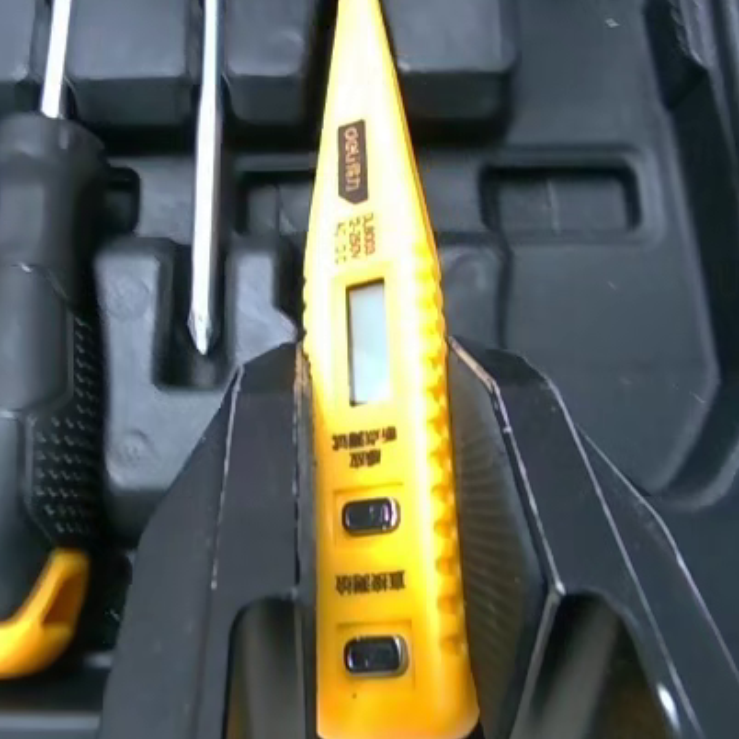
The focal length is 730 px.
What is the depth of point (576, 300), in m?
0.118
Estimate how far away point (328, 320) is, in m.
0.098
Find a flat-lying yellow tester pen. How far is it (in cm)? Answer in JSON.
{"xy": [394, 653], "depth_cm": 8.0}
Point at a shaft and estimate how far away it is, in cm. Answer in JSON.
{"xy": [210, 124], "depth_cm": 12.7}
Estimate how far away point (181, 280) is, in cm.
11.9
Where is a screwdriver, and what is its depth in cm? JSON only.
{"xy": [10, 445], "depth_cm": 10.5}
